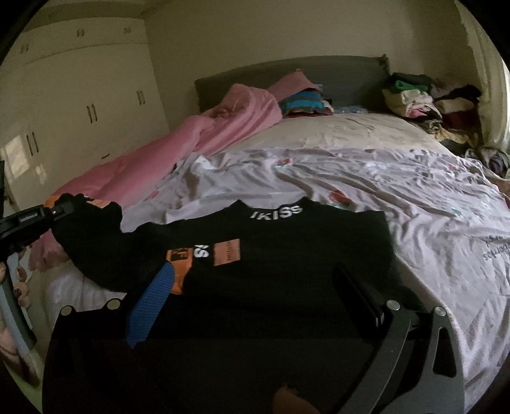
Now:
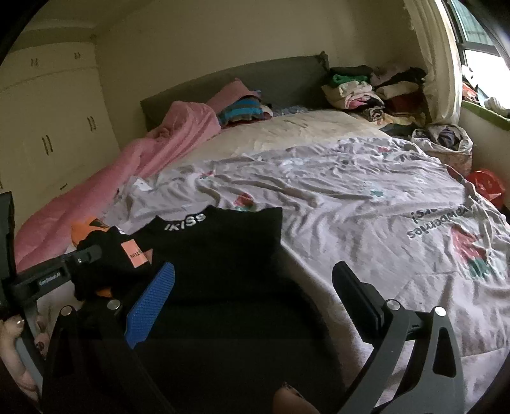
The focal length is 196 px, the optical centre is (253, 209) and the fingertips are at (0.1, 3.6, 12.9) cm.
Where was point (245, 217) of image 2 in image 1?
[348, 216]
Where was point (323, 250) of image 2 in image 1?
[425, 262]
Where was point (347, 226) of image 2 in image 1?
[440, 241]
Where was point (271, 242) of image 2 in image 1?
[386, 248]
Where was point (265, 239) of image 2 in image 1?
[378, 244]
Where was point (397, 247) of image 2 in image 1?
[477, 267]
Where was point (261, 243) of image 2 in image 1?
[373, 247]
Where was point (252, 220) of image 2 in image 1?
[357, 221]
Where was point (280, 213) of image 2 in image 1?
[383, 218]
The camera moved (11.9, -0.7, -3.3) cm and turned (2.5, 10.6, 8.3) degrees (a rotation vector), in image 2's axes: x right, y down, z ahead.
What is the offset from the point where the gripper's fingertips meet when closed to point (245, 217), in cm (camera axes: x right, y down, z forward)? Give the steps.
Same point in image 1: (348, 216)
Lens distortion: too large to triangulate
Depth by eye ≈ 35.4 cm
Right of the camera = (x − centre x) × depth ÷ focal length = (245 − 253) × 35.4 ÷ 196 = -1.4 cm
Down from the camera = (y − centre y) × depth ÷ focal length = (217 − 209) × 35.4 ÷ 196 = 1.4 cm
Offset = (right, down, depth) − fingertips = (-1.4, 1.4, 35.4) − (0.1, 3.6, 12.9) = (-1.5, -2.2, 22.5) cm
If I closed now, would that point be between the fingertips? no
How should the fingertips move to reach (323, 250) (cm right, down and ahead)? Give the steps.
Same point in image 1: (425, 262)
Lens distortion: too large to triangulate
Depth by eye ≈ 26.8 cm
Right of the camera ≈ 10.1 cm
Down from the camera ≈ 6.0 cm
Offset = (right, down, depth) − fingertips = (10.1, 6.0, 26.8) − (0.1, 3.6, 12.9) = (10.0, 2.4, 13.9) cm
If I closed now, would that point be between the fingertips? no
